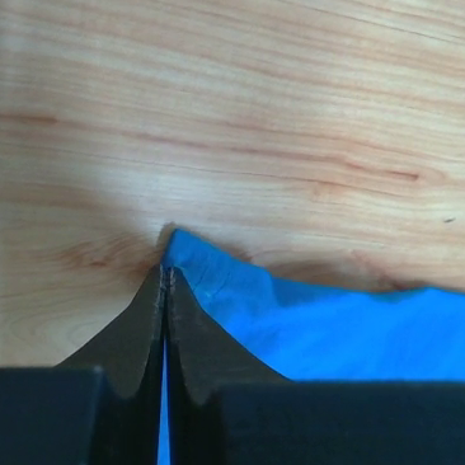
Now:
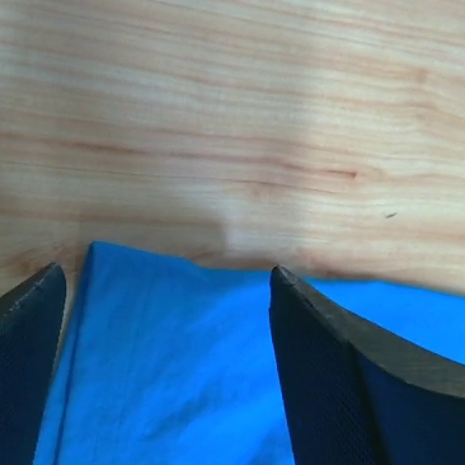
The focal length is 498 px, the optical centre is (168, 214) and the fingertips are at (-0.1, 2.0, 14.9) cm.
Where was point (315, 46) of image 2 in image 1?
[387, 40]
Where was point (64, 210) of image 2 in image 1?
[121, 203]
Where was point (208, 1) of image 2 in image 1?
out of view
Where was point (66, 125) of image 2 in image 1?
[128, 114]
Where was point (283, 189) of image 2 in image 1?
[344, 190]
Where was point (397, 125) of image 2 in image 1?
[463, 126]
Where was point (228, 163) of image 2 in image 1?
[289, 160]
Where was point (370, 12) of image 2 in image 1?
[447, 5]
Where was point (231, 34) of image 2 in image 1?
[303, 25]
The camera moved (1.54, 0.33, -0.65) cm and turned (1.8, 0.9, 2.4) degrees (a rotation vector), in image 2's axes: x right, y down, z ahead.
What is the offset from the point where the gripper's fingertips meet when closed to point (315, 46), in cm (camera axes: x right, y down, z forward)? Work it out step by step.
In image 1: (387, 40)
Lens distortion: small
Corrected for the turn = (387, 40) rotated by (-1.8, -0.9, -2.4) degrees = (368, 50)
Shift in x = 368 − 315 = 53 px
Pixels from centre = 368 − 168 = 200 px
Depth = (focal length × move right − pixels from centre × move ahead) / shift = (498 × 1.54 − 200 × (-0.65)) / 53 = (766.92 − (-130)) / 53 = 896.92 / 53 = 16.9 cm
Right of the camera = (x − centre x) × depth / focal length = (315 − 168) × 16.9 / 498 = 5.0 cm
Down from the camera = (y − centre y) × depth / focal length = (46 − 214) × 16.9 / 498 = -5.7 cm
From the fingertips = (right, down, depth) − fingertips = (5.0, -5.7, 16.9) − (-0.1, 2.0, 14.9) = (5.1, -7.7, 2.0) cm
Would the fingertips close on that exact spot? no
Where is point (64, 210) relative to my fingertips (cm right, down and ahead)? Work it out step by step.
In image 1: (121, 203)
Lens distortion: small
Corrected for the turn = (121, 203) rotated by (-1.8, -0.9, -2.4) degrees = (113, 221)
Shift in x = 113 − 64 = 49 px
Pixels from centre = 113 − 168 = -55 px
Depth = (focal length × move right − pixels from centre × move ahead) / shift = (498 × 1.54 − (-55) × (-0.65)) / 49 = (766.92 − 35.75) / 49 = 731.17 / 49 = 14.9 cm
Right of the camera = (x − centre x) × depth / focal length = (64 − 168) × 14.9 / 498 = -3.1 cm
Down from the camera = (y − centre y) × depth / focal length = (210 − 214) × 14.9 / 498 = -0.1 cm
From the fingertips = (right, down, depth) − fingertips = (-3.1, -0.1, 14.9) − (-0.1, 2.0, 14.9) = (-3.0, -2.1, 0.0) cm
Would the fingertips close on that exact spot? no
